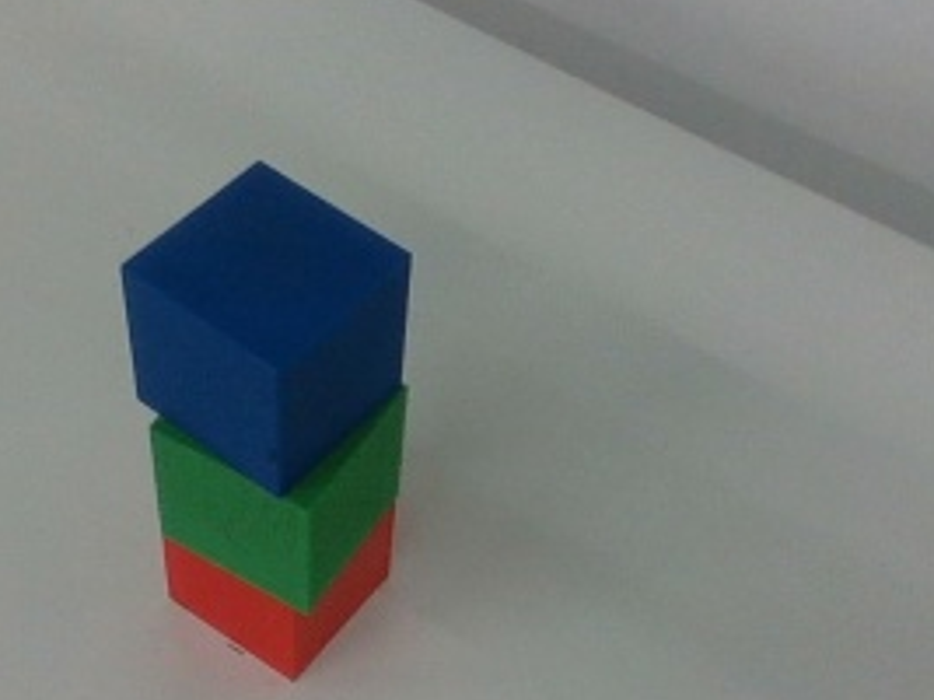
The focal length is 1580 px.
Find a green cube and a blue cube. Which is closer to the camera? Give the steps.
Green cube: at (285, 540), depth: about 42.6 cm
Blue cube: at (267, 292), depth: about 38.1 cm
Comparison: 38.1 < 42.6
Closer: blue cube
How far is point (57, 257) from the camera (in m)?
0.573
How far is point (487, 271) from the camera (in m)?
0.586
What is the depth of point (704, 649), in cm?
49.5
